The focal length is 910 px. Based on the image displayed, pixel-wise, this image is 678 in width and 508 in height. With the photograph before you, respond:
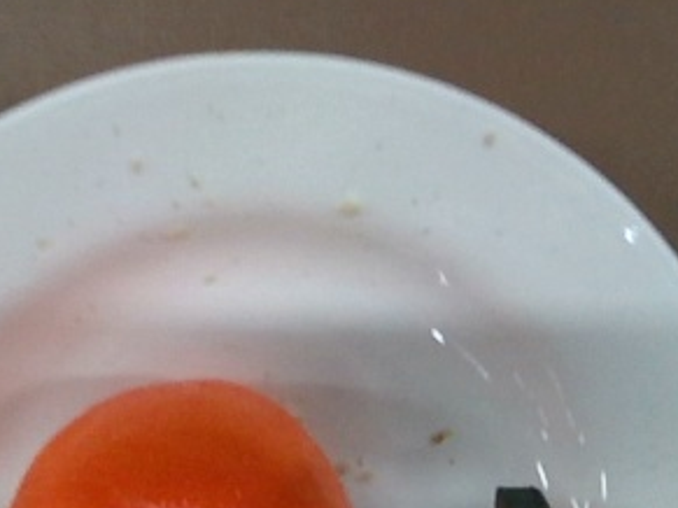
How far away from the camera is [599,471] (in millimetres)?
212

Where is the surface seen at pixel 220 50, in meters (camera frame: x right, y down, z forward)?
(-0.028, -0.048, 0.209)

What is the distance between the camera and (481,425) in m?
0.22

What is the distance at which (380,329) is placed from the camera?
0.701ft

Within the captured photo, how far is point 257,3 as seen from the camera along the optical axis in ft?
0.69

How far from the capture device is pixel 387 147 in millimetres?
187

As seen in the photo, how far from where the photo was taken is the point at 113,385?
20.8cm

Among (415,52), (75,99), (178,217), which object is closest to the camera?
(75,99)

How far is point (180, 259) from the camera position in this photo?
202 mm

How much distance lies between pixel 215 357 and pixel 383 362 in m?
0.04

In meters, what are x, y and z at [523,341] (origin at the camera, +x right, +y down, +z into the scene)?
(0.041, 0.019, 0.208)

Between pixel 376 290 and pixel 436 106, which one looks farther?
pixel 376 290

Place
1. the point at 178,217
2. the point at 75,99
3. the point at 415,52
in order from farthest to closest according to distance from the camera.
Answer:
the point at 415,52, the point at 178,217, the point at 75,99

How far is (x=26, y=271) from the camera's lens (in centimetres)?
19.1

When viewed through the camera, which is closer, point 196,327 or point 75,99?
point 75,99

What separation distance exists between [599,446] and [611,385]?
1.5cm

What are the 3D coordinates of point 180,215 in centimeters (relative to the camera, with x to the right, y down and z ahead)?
(-3.5, -0.9, 19.5)

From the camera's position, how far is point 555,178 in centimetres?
19.0

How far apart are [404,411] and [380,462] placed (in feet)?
0.04

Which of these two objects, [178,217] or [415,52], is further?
[415,52]

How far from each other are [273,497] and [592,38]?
5.28 inches

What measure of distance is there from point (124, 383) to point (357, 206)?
0.07 metres
